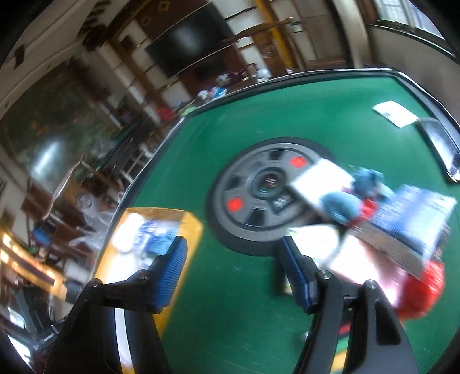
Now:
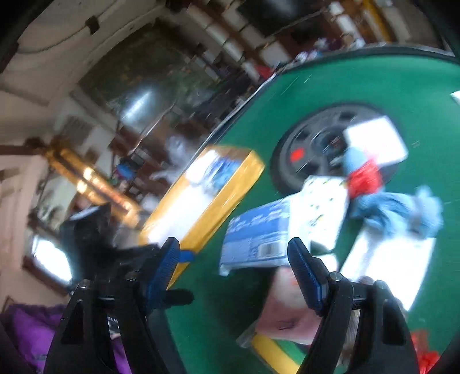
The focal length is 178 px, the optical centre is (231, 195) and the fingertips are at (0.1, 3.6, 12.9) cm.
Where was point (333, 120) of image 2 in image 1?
[264, 161]
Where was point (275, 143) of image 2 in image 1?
[204, 195]
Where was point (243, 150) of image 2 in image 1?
[172, 210]
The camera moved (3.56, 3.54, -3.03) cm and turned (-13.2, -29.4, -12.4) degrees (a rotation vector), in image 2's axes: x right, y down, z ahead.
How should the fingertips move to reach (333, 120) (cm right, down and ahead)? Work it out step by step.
In image 1: (264, 161)
Lens distortion: too large to triangulate
Depth by eye ~ 23.6 cm
Right of the camera ~ 16.6 cm
Down from the camera ~ -12.3 cm
Offset = (right, down, depth) - fingertips = (16.6, -12.3, 23.6) - (0.1, 3.6, 12.9) = (16.5, -15.9, 10.7) cm
Is that point where the fingertips would close? no
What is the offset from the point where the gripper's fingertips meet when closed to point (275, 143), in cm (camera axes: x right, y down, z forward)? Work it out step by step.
In image 1: (204, 195)
Lens distortion: too large to triangulate
Depth by eye ~ 31.8 cm
Right of the camera ~ 8.4 cm
Down from the camera ~ -9.9 cm
Offset = (right, down, depth) - fingertips = (8.4, -9.9, 31.8) - (0.1, 3.6, 12.9) = (8.3, -13.5, 18.9) cm
Is that point where the fingertips would close? no
